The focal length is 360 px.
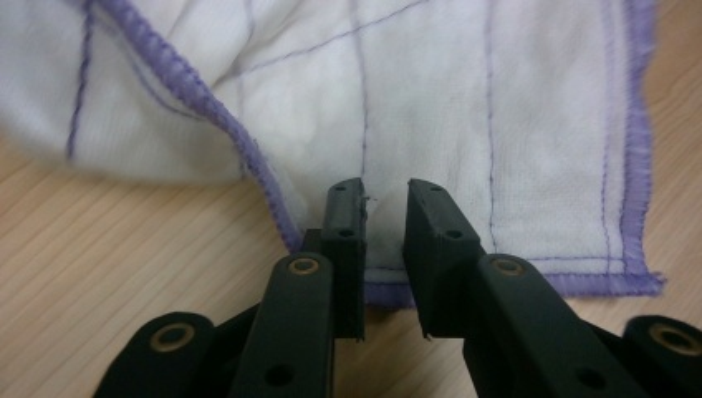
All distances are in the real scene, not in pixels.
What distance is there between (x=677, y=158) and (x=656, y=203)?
2.1cm

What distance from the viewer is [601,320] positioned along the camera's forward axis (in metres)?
0.096

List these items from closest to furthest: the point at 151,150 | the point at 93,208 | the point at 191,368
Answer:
the point at 191,368
the point at 151,150
the point at 93,208

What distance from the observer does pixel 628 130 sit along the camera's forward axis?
0.111m

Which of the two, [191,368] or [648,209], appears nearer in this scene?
[191,368]

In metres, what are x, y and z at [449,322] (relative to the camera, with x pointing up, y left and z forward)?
(-0.025, -0.020, 0.073)

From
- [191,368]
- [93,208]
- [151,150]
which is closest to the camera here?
[191,368]

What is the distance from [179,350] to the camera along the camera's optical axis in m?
0.053

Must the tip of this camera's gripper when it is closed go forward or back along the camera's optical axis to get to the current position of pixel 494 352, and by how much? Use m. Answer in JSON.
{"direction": "back", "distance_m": 0.054}

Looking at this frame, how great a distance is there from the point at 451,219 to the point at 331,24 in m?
0.080

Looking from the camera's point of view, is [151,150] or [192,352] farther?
[151,150]

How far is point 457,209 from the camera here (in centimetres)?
8.0

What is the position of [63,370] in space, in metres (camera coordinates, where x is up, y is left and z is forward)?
(-0.047, 0.079, 0.098)

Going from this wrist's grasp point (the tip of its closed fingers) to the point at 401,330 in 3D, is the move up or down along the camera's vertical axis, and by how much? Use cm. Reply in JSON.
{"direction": "down", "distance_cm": 3.0}

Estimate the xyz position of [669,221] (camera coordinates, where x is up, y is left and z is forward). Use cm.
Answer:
(-0.7, -10.4, 11.7)

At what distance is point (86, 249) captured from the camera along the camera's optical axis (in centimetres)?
11.0

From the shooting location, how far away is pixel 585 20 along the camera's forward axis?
4.82 inches

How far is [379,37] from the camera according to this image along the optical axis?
0.119 m

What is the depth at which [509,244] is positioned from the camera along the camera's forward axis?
0.100m

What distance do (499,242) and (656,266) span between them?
5.6 cm

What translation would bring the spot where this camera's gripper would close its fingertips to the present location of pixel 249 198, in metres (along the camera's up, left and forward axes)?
(0.008, 0.042, 0.003)

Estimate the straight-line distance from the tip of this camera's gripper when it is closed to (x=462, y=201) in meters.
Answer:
0.026

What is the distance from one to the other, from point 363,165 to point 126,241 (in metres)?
0.077

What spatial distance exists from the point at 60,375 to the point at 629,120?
0.600 ft

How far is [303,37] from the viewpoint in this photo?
11.5 cm

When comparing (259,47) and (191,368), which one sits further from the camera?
(259,47)

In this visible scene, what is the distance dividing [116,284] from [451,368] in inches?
3.94
